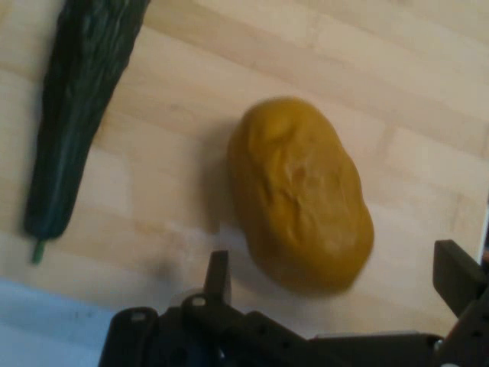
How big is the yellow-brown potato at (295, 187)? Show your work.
Physical span ≈ 9.3 cm
Endpoints: (270, 99), (325, 293)
Apparent span = √((325 − 270)² + (293 − 99)²) = 202 px
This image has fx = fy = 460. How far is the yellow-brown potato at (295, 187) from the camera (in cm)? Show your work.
Depth = focal length × physical span / apparent span = 460 × 9.3 / 202 = 21.2 cm
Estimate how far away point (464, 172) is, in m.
0.283
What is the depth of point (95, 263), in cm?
23.0
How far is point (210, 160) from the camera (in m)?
0.250
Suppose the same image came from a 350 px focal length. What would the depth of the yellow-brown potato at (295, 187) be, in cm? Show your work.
Depth = focal length × physical span / apparent span = 350 × 9.3 / 202 = 16.1 cm
